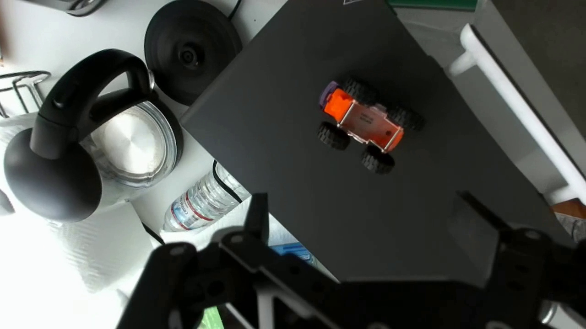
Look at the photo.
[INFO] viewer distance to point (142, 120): 50.4 cm
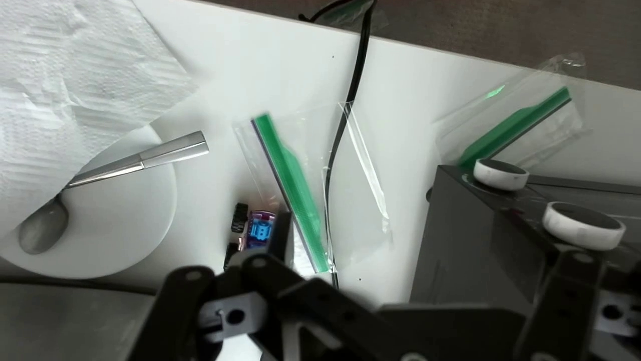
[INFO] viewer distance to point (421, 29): 111.7 cm
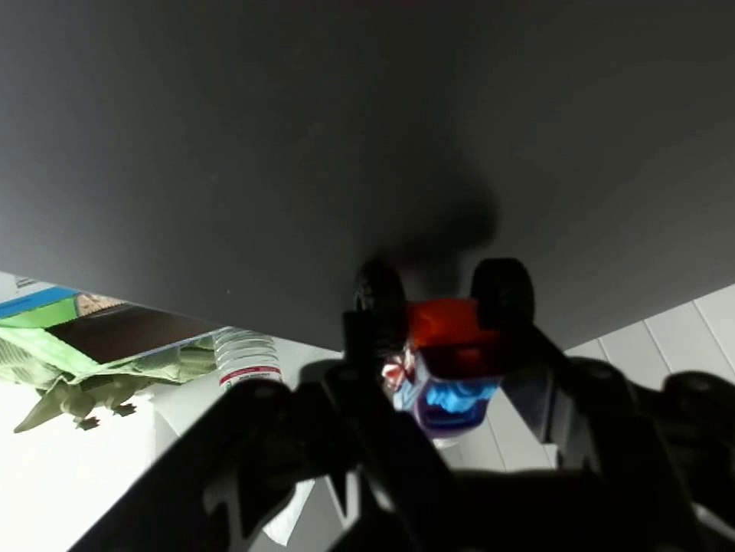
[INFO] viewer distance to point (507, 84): 11.9 cm
